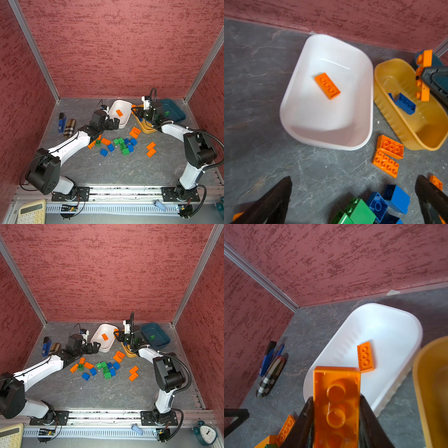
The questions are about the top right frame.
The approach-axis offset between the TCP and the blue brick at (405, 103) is 28.3 centimetres.
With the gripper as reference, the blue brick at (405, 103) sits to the right.
